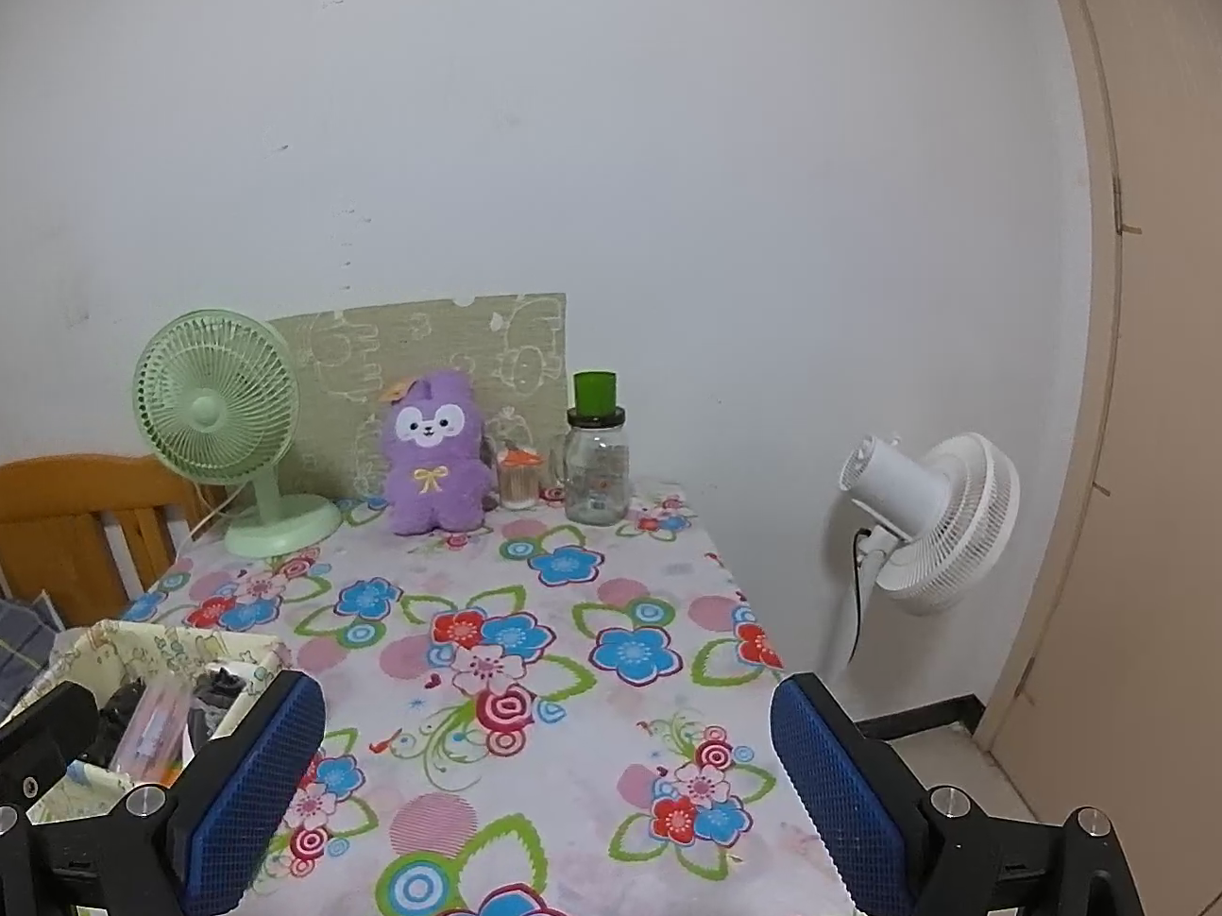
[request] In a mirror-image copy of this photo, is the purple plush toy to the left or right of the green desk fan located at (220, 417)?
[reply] left
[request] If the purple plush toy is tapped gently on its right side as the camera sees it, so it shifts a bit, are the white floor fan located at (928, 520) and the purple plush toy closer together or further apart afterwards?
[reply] further apart
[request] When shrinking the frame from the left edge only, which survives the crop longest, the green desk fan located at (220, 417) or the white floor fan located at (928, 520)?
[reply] the white floor fan
